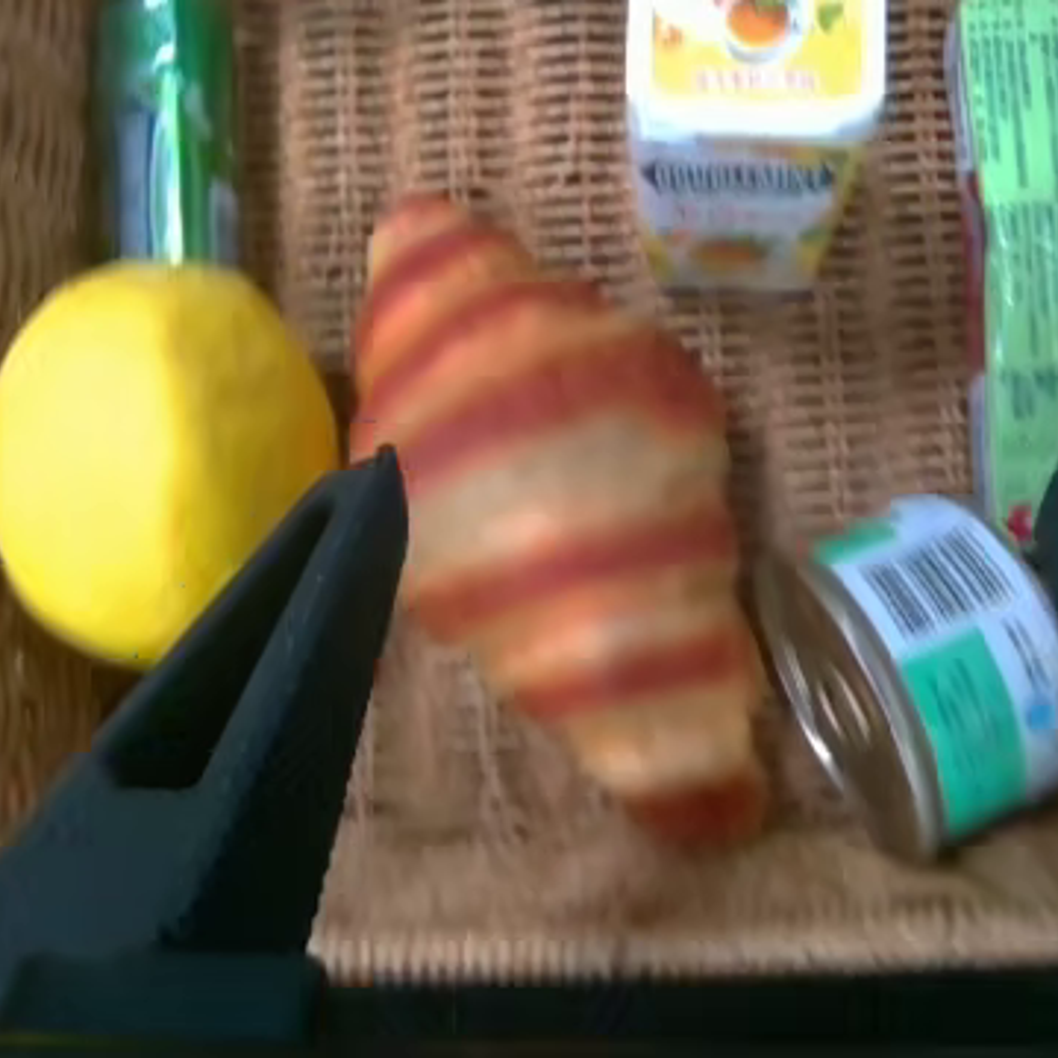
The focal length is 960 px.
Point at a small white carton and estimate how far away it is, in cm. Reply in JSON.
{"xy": [762, 119], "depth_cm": 14.9}
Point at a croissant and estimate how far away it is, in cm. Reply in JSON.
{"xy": [568, 504], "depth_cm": 18.3}
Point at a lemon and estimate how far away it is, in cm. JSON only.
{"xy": [151, 445], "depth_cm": 17.0}
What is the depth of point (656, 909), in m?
0.180
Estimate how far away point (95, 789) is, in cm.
7.5
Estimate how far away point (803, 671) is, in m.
0.197
